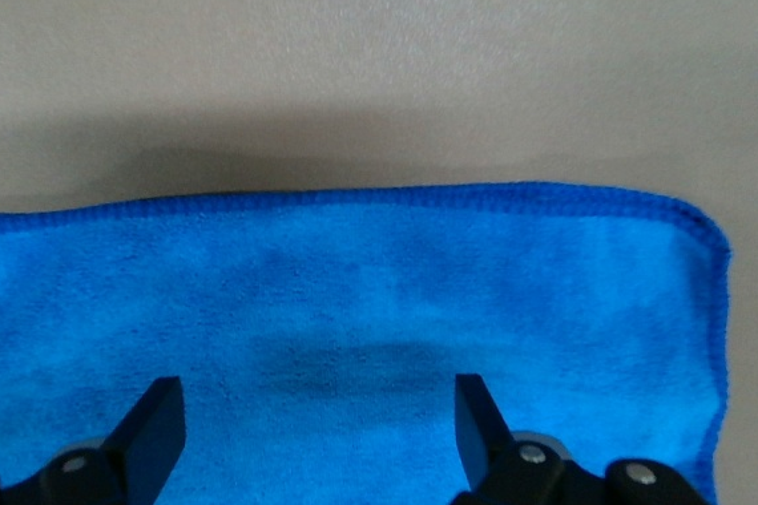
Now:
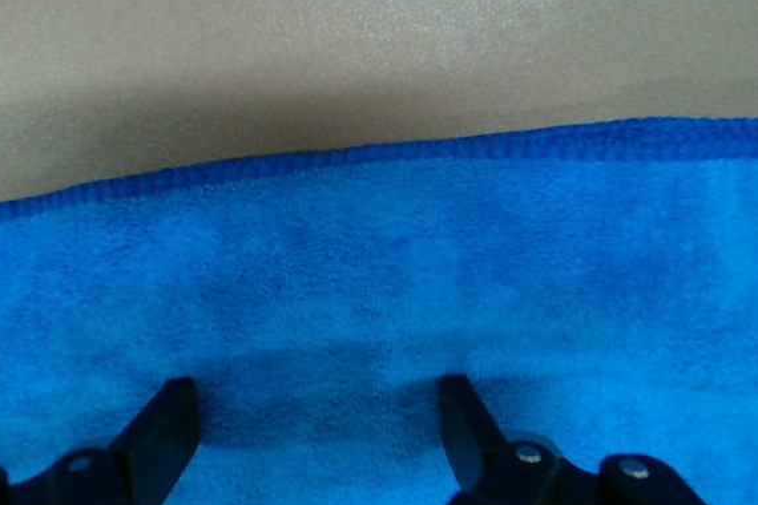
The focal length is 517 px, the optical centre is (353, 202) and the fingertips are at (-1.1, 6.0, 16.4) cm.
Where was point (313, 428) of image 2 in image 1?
[272, 411]
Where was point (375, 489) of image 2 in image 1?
[322, 461]
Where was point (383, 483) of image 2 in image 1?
[329, 455]
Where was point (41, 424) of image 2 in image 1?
[45, 394]
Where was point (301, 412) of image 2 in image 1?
[264, 397]
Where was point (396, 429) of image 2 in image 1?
[342, 411]
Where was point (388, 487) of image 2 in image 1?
[333, 458]
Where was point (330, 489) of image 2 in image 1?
[284, 464]
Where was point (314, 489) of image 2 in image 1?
[270, 463]
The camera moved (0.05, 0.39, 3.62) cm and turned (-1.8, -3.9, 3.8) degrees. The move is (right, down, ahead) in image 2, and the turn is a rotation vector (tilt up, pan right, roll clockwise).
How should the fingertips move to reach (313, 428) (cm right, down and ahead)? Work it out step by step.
Match in image 1: (272, 411)
Lens distortion: small
Without the rotation = (272, 411) rotated by (1.8, 3.9, -3.8) degrees = (322, 395)
Parallax in y = 395 − 428 = -33 px
Pixels from centre = 395 − 202 = 193 px
Depth = (focal length × move down − pixels from centre × move ahead) ÷ parallax = (517 × 0.39 − 193 × 3.62) ÷ (-33) = (201.63 − 698.66) ÷ (-33) = -497.03 ÷ (-33) = 15.1 cm
Right of the camera = (x − centre x) × depth ÷ focal length = (313 − 353) × 15.1 ÷ 517 = -1.2 cm
Down from the camera = (y − centre y) × depth ÷ focal length = (428 − 202) × 15.1 ÷ 517 = 6.6 cm
Offset = (right, down, depth) − fingertips = (-1.2, 6.6, 15.1) − (-1.1, 6.0, 16.4) = (-0.1, 0.6, -1.3) cm
Is that point where the fingertips would close? yes
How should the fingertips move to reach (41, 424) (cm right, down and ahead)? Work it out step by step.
Match in image 1: (45, 394)
Lens distortion: small
Without the rotation = (45, 394) rotated by (1.8, 3.9, -3.8) degrees = (106, 387)
Parallax in x = 106 − 41 = 65 px
Pixels from centre = 106 − 353 = -247 px
Depth = (focal length × move right − pixels from centre × move ahead) ÷ parallax = (517 × 0.05 − (-247) × 3.62) ÷ 65 = (25.85 − (-894.14)) ÷ 65 = 919.99 ÷ 65 = 14.2 cm
Right of the camera ≈ -8.7 cm
Down from the camera ≈ 6.2 cm
Offset = (right, down, depth) − fingertips = (-8.7, 6.2, 14.2) − (-1.1, 6.0, 16.4) = (-7.6, 0.2, -2.2) cm
Is that point where the fingertips would close? no
